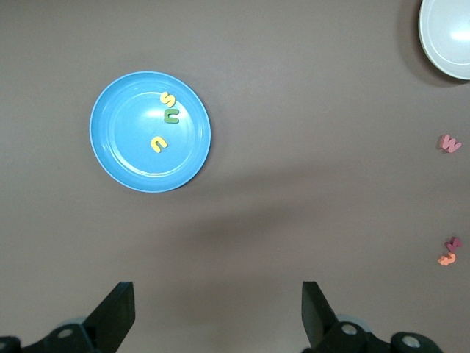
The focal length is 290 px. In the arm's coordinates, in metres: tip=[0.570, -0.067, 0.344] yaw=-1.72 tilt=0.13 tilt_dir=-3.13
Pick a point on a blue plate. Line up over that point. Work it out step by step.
Blue plate: at (150, 126)
Where the gripper would land: (227, 173)
Gap right in the image ≈ -0.129 m
Gap up in the image ≈ 0.083 m
Image right, in the arm's axes = (cos(yaw), sin(yaw)) = (cos(-1.72), sin(-1.72)) = (-0.149, -0.989)
Image up, in the arm's axes = (-sin(yaw), cos(yaw)) = (0.989, -0.149)
Move = gap right × image right + gap up × image up = -0.129 × (-0.149, -0.989) + 0.083 × (0.989, -0.149) = (0.101, 0.115) m
Target = tip + move = (0.570, -0.067) + (0.101, 0.115) = (0.671, 0.048) m
Distance to move = √(0.101² + 0.115²) = 0.153 m
Lined up before the move (within 0.02 m)? 0.153 ≥ 0.02, so no
